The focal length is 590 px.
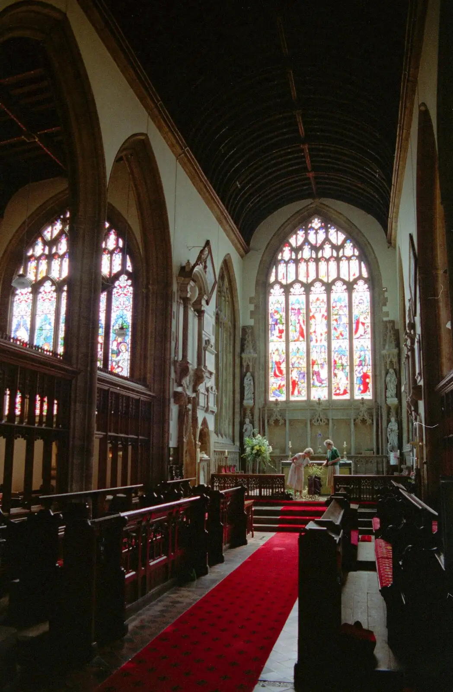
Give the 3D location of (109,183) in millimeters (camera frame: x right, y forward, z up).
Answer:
(-2921, 14672, 4055)

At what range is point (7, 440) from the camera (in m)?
7.76

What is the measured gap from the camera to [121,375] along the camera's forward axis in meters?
10.9

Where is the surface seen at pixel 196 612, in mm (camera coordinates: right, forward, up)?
(-282, 5438, -2467)

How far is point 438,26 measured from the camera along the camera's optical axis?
7.37 meters

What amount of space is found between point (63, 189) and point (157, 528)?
10867 mm

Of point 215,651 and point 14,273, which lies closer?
point 215,651

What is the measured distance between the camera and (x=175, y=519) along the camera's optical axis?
680 centimetres

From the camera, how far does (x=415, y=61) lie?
398 inches

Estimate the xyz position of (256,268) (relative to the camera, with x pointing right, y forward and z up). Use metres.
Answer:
(1.04, 20.33, 2.69)

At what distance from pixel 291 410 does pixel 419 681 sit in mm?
15706

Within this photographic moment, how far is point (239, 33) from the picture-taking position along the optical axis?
11227 mm

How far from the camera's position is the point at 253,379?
19.3m

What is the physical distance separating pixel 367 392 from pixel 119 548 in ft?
48.4

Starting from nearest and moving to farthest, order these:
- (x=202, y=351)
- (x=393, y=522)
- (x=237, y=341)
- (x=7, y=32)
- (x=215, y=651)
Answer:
(x=215, y=651) → (x=393, y=522) → (x=7, y=32) → (x=202, y=351) → (x=237, y=341)

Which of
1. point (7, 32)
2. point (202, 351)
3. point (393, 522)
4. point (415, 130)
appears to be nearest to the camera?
point (393, 522)

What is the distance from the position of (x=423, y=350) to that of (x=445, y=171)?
12.9 feet

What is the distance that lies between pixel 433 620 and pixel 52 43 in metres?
9.11

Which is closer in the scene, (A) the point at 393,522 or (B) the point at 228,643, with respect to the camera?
(B) the point at 228,643

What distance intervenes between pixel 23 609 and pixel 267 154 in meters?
14.2

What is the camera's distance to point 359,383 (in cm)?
1875

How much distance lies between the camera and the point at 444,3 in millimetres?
6980

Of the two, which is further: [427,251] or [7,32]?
[427,251]
